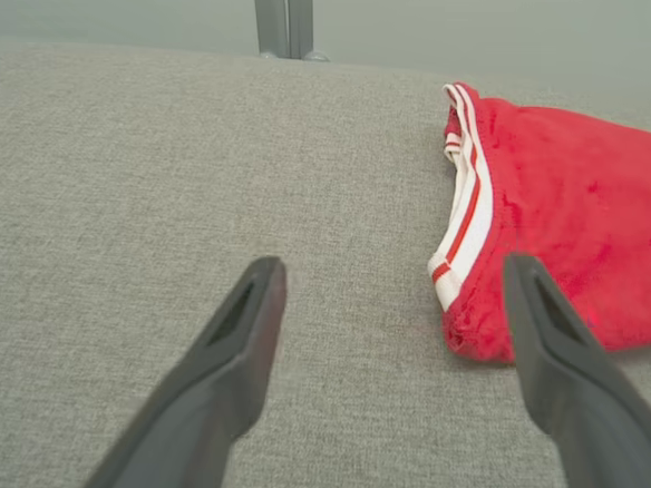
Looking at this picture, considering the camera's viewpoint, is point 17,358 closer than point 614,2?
Yes

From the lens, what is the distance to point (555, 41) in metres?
0.635

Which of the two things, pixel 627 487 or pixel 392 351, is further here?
pixel 392 351

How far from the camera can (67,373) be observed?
193 millimetres

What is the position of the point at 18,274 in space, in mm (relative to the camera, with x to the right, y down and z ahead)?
(-119, 12, 225)

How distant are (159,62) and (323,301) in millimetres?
241

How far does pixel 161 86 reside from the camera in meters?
0.346

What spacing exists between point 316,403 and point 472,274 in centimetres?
7.2

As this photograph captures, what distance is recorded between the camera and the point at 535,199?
0.777 feet

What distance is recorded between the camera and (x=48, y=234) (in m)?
0.241

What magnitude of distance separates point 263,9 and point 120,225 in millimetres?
496

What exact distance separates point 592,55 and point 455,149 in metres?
0.486

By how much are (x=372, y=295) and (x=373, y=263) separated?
0.018 m

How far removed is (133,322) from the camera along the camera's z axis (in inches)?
8.14

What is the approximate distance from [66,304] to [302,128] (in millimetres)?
154

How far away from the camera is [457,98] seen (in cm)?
28.4

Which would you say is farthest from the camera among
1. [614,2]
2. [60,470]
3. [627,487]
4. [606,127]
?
[614,2]

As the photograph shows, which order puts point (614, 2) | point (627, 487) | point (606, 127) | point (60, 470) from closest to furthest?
1. point (627, 487)
2. point (60, 470)
3. point (606, 127)
4. point (614, 2)

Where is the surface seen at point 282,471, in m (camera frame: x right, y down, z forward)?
(-0.013, 0.069, 0.171)

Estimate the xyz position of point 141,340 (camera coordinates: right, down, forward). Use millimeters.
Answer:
(-65, 34, 202)

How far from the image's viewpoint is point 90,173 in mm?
272

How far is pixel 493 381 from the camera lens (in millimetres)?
191

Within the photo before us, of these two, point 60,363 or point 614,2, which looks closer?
point 60,363
